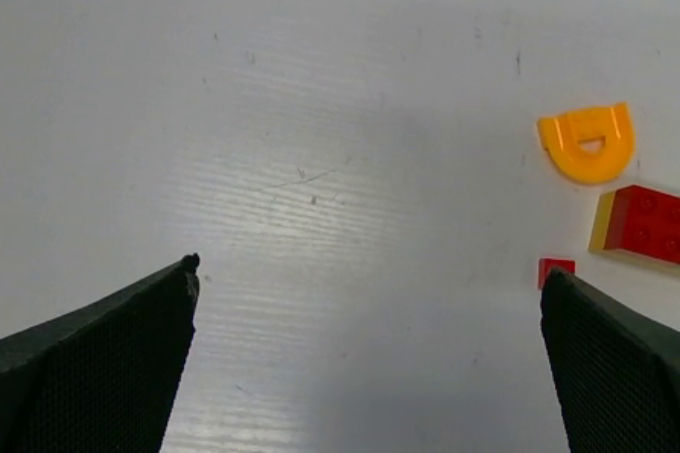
In a coordinate system for this image where y increases upward, would the orange curved lego @ (603, 123) get a lower y value than the small red lego @ (651, 222)?
no
Would the orange curved lego @ (603, 123) mostly fit inside a crop of the image's right half?
yes
If the orange curved lego @ (603, 123) were slid straight up to the top edge of the photo, would it still be in the left half?
no
If the left and right halves of the photo were swapped, would the small red lego @ (651, 222) end up in the right half?
no
Would turning the camera left reduce the error in centring the small red lego @ (651, 222)?
no
